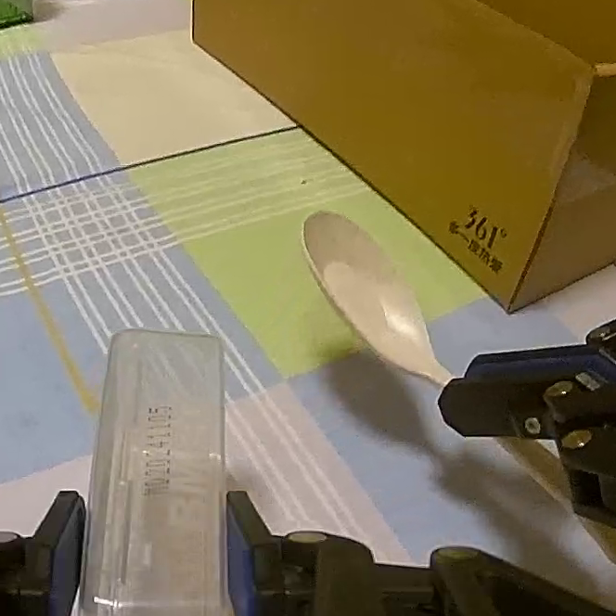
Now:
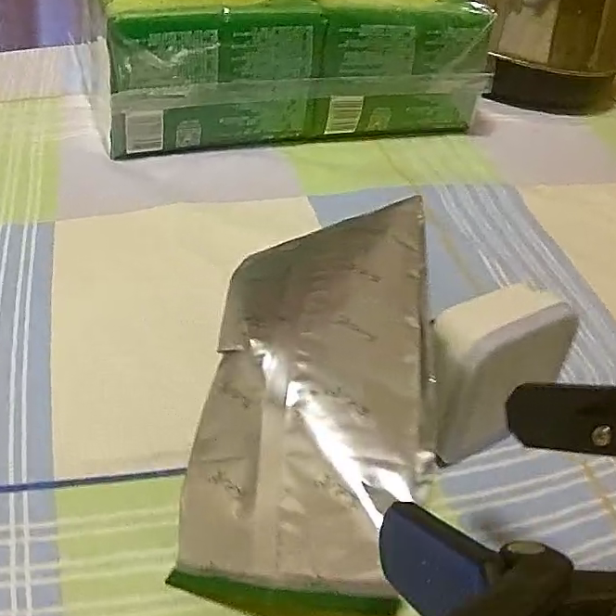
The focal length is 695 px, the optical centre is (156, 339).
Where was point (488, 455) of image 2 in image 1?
out of view
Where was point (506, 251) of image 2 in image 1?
[11, 102]
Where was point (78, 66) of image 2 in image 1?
out of view
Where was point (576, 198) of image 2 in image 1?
[114, 51]
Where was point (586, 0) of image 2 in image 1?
out of view
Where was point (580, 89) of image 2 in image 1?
out of view
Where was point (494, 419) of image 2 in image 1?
out of view
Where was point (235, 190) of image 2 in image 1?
out of view
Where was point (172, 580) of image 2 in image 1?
out of view
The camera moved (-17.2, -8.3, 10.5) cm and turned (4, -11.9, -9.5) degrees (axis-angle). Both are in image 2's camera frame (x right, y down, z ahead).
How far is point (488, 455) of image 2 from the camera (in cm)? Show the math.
In image 1: out of view, so can't triangulate
Depth by eye ≈ 25.0 cm
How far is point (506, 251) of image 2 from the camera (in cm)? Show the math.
In image 1: (11, 102)
Lens distortion: too large to triangulate
Depth by eye ≈ 34.5 cm
